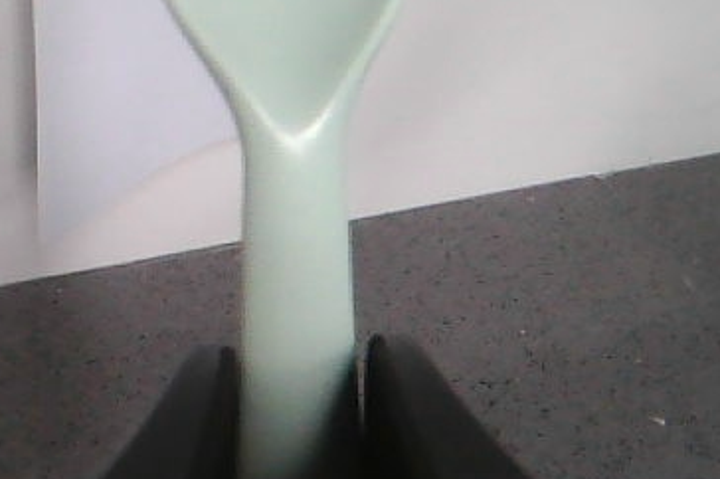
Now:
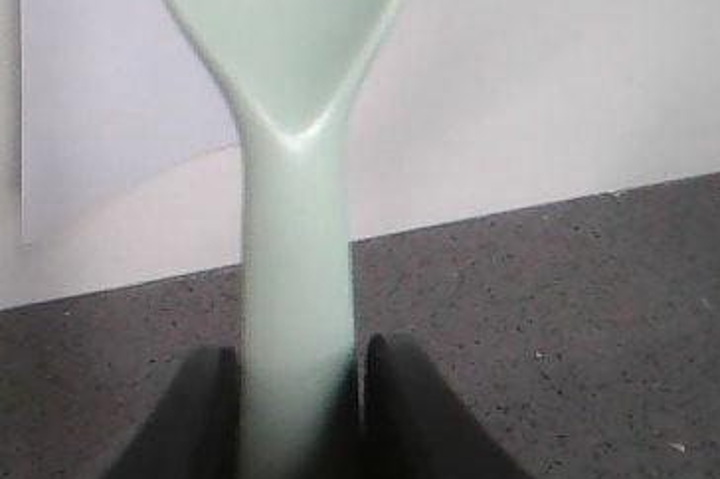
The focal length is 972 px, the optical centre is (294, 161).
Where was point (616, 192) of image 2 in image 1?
[600, 175]
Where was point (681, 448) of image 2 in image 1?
[661, 421]
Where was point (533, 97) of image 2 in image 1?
[517, 79]
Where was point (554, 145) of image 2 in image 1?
[540, 127]
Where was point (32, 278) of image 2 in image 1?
[25, 255]
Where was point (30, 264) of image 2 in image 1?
[23, 241]
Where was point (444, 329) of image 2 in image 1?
[430, 307]
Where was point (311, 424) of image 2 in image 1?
on the gripper
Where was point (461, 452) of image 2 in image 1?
on the gripper
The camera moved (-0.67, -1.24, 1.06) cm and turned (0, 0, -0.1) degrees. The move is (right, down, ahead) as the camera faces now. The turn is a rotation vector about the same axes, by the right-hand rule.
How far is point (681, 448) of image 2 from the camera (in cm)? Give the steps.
Same point in image 1: (661, 421)
Lens distortion: small
Corrected for the turn = (661, 421) rotated by (0, 0, 0.1) degrees = (661, 422)
Disparity in y = 422 - 448 = -26 px
Pixels from centre = 422 - 161 = 261 px
Depth = (focal length * move down - pixels from centre * move ahead) / disparity = (972 * (-1.24) - 261 * 1.06) / (-26) = (-1205.28 - 276.66) / (-26) = -1481.94 / (-26) = 57.0 cm
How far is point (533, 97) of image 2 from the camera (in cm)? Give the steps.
Same point in image 1: (517, 79)
Lens distortion: small
Corrected for the turn = (517, 79) rotated by (0, 0, 0.1) degrees = (517, 79)
Disparity in y = 79 - 97 = -18 px
Pixels from centre = 79 - 161 = -82 px
Depth = (focal length * move down - pixels from centre * move ahead) / disparity = (972 * (-1.24) - (-82) * 1.06) / (-18) = (-1205.28 - (-86.92)) / (-18) = -1118.36 / (-18) = 62.1 cm
